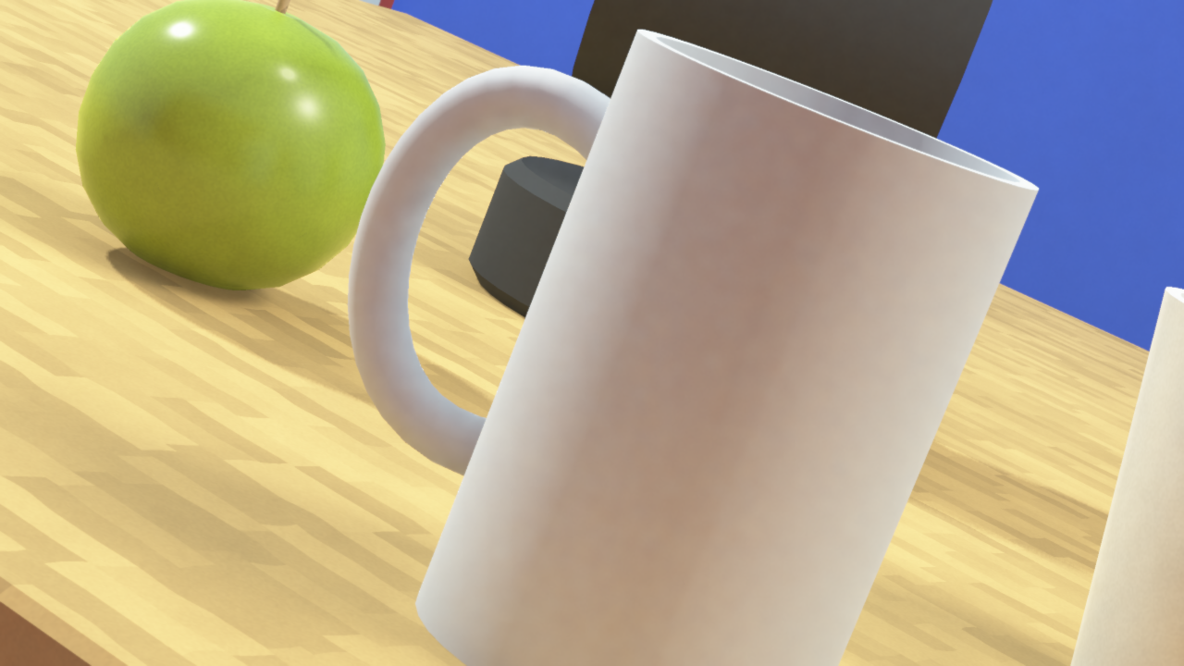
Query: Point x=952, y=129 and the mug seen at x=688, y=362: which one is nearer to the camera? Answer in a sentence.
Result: That's the mug seen at x=688, y=362.
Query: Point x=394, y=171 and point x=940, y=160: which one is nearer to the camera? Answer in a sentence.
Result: That's point x=940, y=160.
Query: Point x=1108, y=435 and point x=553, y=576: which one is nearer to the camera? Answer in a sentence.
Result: That's point x=553, y=576.
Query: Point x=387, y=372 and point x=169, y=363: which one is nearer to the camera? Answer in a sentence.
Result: That's point x=387, y=372.
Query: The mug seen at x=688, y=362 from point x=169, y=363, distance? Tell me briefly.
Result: Roughly 15.6 cm in a straight line.
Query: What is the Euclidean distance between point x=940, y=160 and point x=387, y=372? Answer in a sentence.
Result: I get 10.4 cm.
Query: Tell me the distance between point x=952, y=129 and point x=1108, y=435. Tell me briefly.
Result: 43.8 cm or so.
